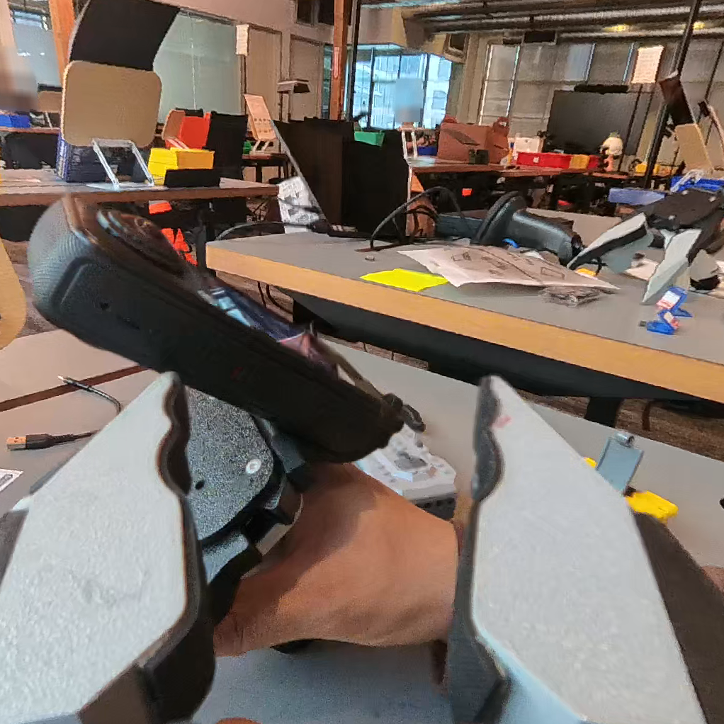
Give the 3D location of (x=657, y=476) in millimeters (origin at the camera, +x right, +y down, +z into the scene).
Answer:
(232, 96, 459)

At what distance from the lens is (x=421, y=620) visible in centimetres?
20.5

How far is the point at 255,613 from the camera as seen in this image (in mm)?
183

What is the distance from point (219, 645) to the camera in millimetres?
181

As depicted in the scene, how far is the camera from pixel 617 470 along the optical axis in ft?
1.193

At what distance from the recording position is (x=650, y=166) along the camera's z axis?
399.8 cm

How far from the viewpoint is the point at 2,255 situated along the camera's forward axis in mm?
476

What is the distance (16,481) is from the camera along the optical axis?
0.369 meters

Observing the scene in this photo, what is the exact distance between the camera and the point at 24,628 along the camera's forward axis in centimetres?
6.6

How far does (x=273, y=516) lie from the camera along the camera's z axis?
0.172 metres
